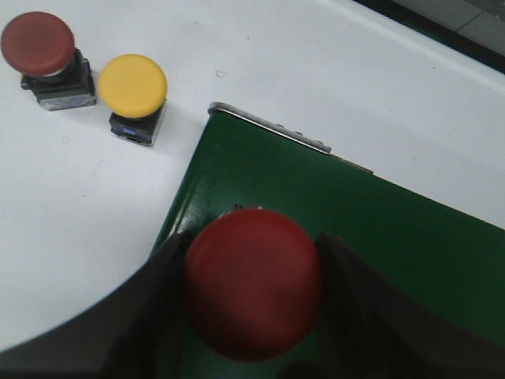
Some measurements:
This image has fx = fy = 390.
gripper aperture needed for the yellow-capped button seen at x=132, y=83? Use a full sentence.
The width of the yellow-capped button seen at x=132, y=83 is 0.038 m.
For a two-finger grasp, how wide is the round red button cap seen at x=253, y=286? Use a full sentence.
To grasp the round red button cap seen at x=253, y=286, the gripper must open about 0.038 m.
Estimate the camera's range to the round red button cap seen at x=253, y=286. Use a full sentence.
Relative to the camera, the round red button cap seen at x=253, y=286 sits at a depth of 0.104 m.
